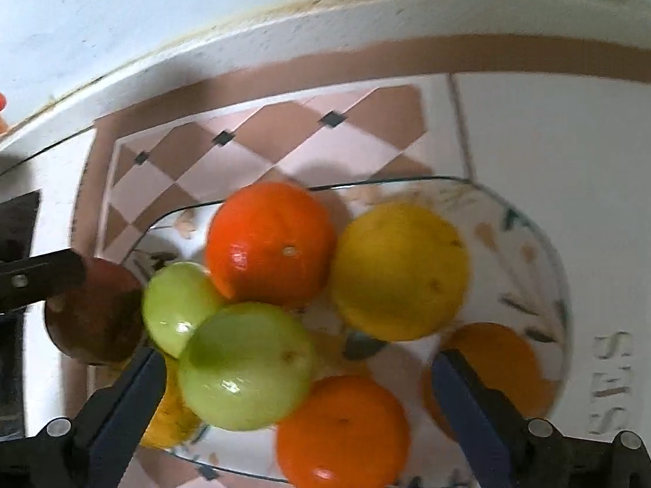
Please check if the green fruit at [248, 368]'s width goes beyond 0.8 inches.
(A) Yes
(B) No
A
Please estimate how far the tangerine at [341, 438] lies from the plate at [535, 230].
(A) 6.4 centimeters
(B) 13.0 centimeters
B
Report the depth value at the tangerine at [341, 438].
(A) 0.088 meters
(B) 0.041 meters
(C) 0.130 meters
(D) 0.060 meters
C
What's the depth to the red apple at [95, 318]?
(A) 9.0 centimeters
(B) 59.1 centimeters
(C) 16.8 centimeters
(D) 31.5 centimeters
C
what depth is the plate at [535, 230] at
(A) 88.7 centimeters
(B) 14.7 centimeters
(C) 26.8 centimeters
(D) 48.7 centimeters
B
